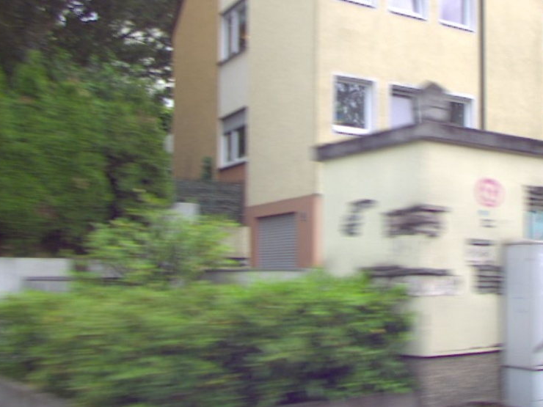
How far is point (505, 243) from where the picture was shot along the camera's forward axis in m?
6.39

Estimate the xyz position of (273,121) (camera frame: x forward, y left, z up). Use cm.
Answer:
(1627, -8, 174)

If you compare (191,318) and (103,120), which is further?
(103,120)

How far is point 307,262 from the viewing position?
6.80 m

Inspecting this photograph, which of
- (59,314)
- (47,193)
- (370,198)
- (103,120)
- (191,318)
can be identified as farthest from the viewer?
(103,120)

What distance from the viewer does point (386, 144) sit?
6482mm

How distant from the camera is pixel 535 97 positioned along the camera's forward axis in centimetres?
1728

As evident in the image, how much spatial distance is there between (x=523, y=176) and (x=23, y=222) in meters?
6.85

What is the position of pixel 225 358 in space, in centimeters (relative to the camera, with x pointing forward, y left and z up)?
(614, 38, -126)

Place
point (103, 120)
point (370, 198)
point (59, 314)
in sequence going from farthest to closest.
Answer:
point (103, 120) > point (370, 198) > point (59, 314)

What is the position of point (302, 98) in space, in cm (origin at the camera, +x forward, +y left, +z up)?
(1505, -67, 205)

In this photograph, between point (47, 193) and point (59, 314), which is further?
point (47, 193)

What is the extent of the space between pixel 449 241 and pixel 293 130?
9.48m

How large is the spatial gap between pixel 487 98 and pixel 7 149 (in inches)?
423

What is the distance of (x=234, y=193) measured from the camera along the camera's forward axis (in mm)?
17384

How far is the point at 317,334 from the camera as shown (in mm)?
5370

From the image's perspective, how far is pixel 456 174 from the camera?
6.24 meters

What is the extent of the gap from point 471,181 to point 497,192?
1.06 feet

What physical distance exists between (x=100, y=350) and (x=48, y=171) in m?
6.06

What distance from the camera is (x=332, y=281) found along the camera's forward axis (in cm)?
643

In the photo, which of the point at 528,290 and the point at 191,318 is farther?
the point at 528,290

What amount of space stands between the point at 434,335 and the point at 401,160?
58.5 inches

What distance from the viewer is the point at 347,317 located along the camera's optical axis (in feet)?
18.4
